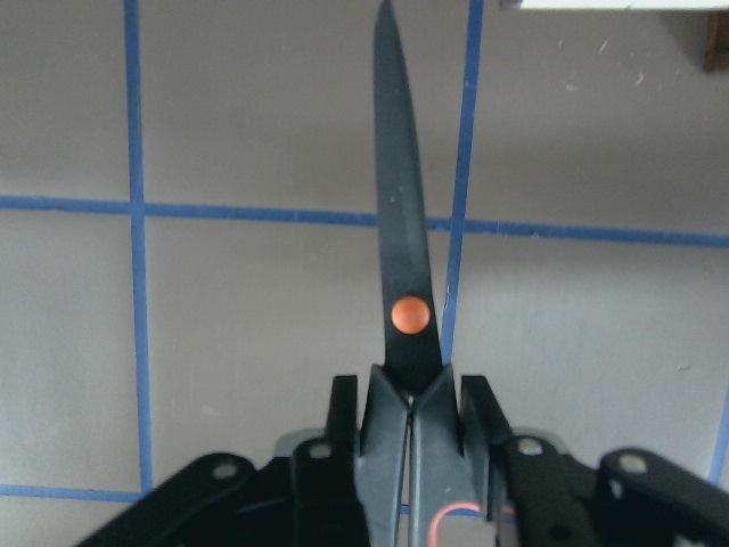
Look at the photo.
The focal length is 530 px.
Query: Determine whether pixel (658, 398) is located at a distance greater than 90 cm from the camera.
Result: No
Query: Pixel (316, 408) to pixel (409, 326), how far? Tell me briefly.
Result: About 27.9 cm apart.
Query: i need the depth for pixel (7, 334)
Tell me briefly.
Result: Pixel (7, 334) sits about 39.9 cm away.
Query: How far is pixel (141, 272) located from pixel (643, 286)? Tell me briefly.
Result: Around 37.8 cm.
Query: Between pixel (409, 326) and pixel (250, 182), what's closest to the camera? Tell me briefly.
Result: Pixel (409, 326), by the look of it.
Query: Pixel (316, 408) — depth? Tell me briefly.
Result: Its depth is about 40.1 cm.
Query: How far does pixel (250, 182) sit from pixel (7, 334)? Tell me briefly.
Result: About 22.0 cm, straight-line.
